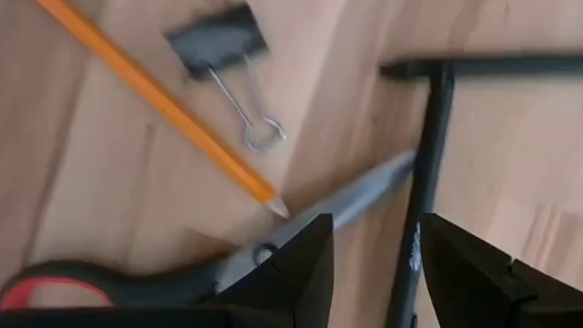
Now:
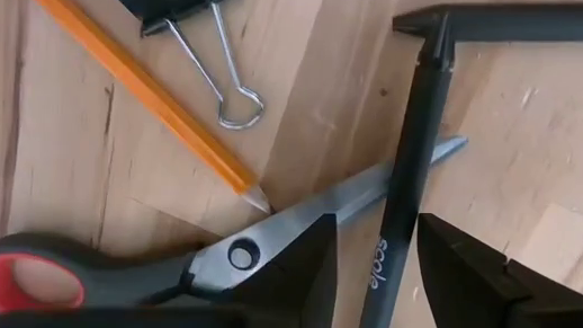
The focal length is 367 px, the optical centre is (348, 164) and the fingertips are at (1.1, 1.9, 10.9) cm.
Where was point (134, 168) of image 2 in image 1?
[168, 192]
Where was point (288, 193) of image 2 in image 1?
[303, 202]
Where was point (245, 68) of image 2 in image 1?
[269, 104]
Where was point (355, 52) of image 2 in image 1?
[352, 92]
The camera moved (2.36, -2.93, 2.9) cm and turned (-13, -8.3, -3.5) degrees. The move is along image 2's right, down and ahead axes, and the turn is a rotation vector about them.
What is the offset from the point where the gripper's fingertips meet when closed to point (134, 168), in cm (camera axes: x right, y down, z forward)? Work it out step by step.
Match in image 1: (168, 192)
Lens distortion: small
Without the rotation = (168, 192) rotated by (13, 8.3, 3.5) degrees = (230, 100)
Disparity in x = 230 - 134 = 96 px
Pixels from centre = 230 - 348 = -118 px
Depth = (focal length * move right - pixels from centre * move ahead) / disparity = (367 * 2.36 - (-118) * 2.9) / 96 = (866.12 - (-342.2)) / 96 = 1208.32 / 96 = 12.6 cm
Right of the camera = (x - centre x) * depth / focal length = (134 - 348) * 12.6 / 367 = -7.3 cm
Down from the camera = (y - centre y) * depth / focal length = (168 - 164) * 12.6 / 367 = 0.1 cm
Offset = (right, down, depth) - fingertips = (-7.3, 0.1, 12.6) - (1.1, 1.9, 10.9) = (-8.4, -1.8, 1.7) cm
Between the fingers? no
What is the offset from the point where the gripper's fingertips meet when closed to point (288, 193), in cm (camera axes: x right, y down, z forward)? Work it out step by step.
Match in image 1: (303, 202)
Lens distortion: small
Without the rotation = (303, 202) rotated by (13, 8.3, 3.5) degrees = (357, 117)
Disparity in y = 117 - 193 = -76 px
Pixels from centre = 117 - 164 = -47 px
Depth = (focal length * move down - pixels from centre * move ahead) / disparity = (367 * (-2.93) - (-47) * 2.9) / (-76) = (-1075.31 - (-136.3)) / (-76) = -939.01 / (-76) = 12.4 cm
Right of the camera = (x - centre x) * depth / focal length = (288 - 348) * 12.4 / 367 = -2.0 cm
Down from the camera = (y - centre y) * depth / focal length = (193 - 164) * 12.4 / 367 = 1.0 cm
Offset = (right, down, depth) - fingertips = (-2.0, 1.0, 12.4) - (1.1, 1.9, 10.9) = (-3.1, -0.9, 1.5) cm
Between the fingers? no
